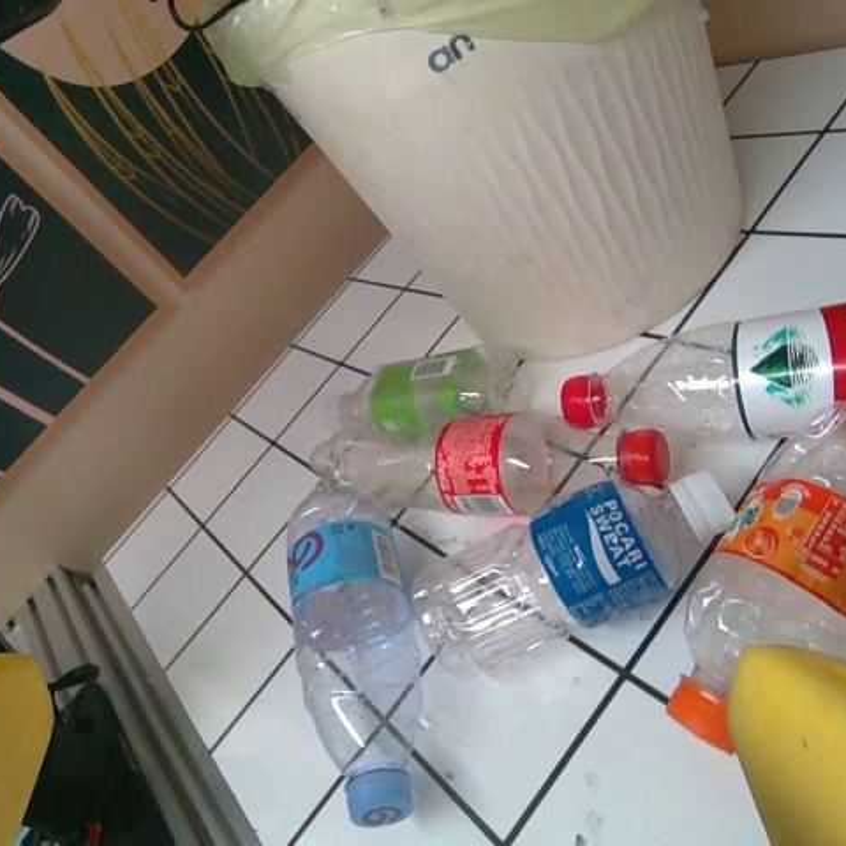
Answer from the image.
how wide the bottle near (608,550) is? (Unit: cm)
6.1 cm.
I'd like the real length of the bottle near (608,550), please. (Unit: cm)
15.7 cm.
